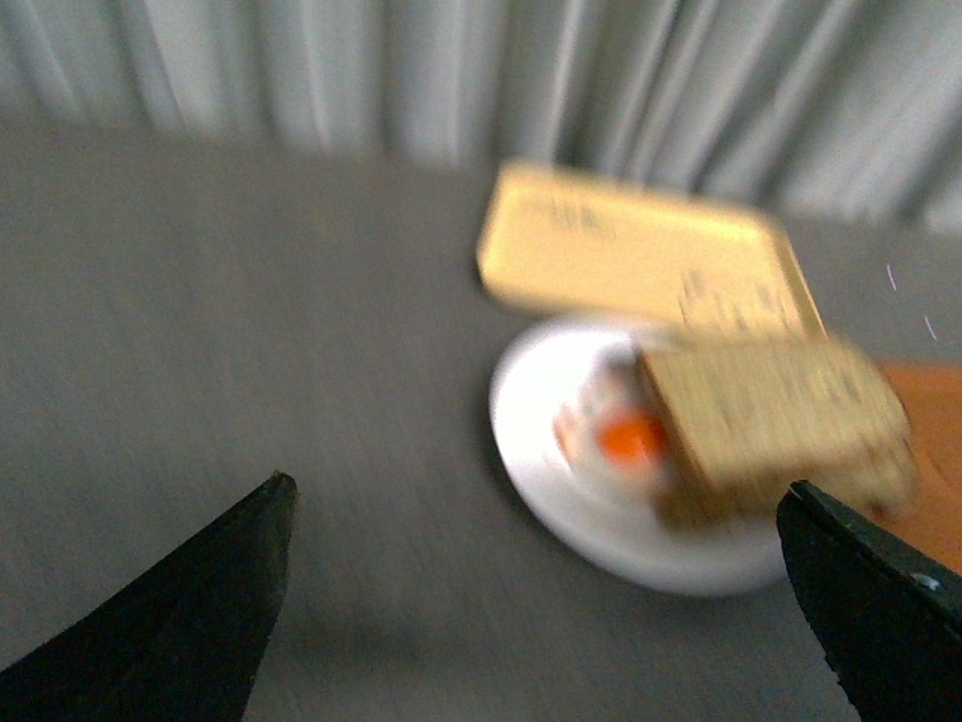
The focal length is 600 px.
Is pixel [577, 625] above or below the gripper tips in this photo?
In the photo, pixel [577, 625] is below the gripper tips.
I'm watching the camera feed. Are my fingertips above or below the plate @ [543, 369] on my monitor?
The fingertips appear below the plate @ [543, 369] in the image.
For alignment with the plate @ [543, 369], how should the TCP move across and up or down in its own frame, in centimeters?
Shift 3.2 cm to the right and 12.5 cm down.
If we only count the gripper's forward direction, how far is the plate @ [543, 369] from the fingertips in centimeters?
That'd be 25.9 cm.
